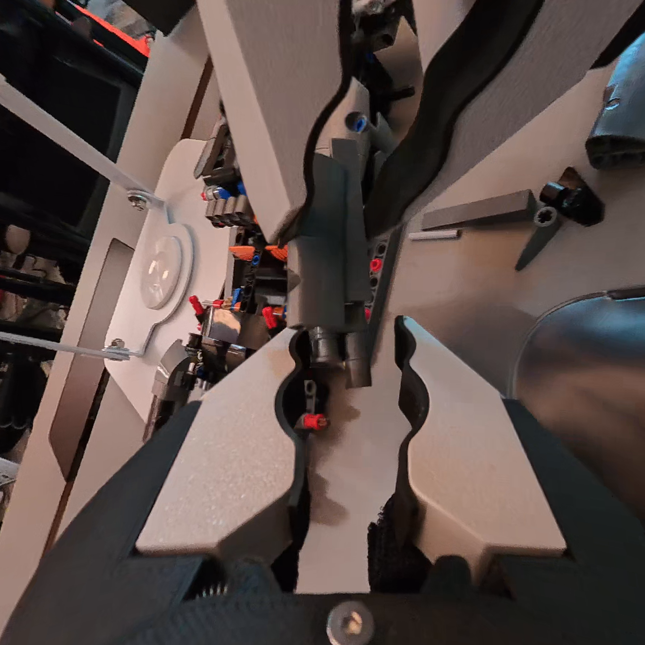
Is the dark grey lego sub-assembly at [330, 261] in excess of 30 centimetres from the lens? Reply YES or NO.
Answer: NO
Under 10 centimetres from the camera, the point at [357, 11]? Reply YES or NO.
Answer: NO
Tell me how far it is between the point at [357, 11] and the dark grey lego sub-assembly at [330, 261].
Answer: 14.2 centimetres
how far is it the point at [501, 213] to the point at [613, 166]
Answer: 3.7 centimetres
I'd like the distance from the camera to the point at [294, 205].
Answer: 8.7 centimetres
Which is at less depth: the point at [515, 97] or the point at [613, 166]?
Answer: The point at [515, 97]
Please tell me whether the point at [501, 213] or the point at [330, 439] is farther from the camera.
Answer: The point at [330, 439]
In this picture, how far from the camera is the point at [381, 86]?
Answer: 20.4 centimetres
